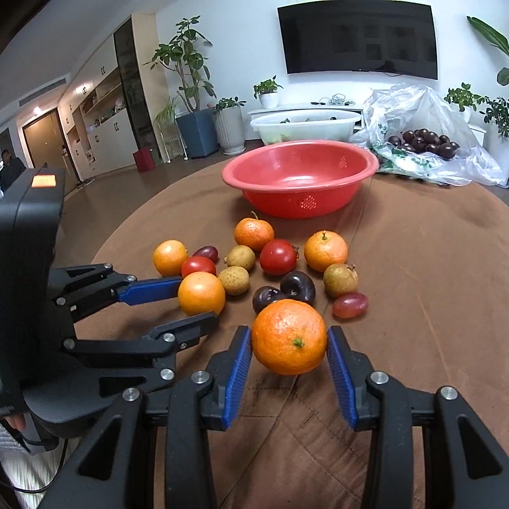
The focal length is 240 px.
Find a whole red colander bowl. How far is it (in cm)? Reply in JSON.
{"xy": [327, 174], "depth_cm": 34.5}
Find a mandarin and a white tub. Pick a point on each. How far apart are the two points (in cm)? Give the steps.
Mandarin: pixel (288, 334), depth ≈ 10.9 cm
White tub: pixel (308, 124), depth ≈ 35.0 cm
Difference across the image ≈ 28.0 cm
Depth difference = 35.0 - 10.9 = 24.1 cm
Total distance = √(difference across the image² + depth difference²) = √(28.0² + 24.1²) = 36.9 cm
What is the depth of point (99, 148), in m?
2.802
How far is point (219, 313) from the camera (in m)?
0.176
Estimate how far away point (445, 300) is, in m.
0.171
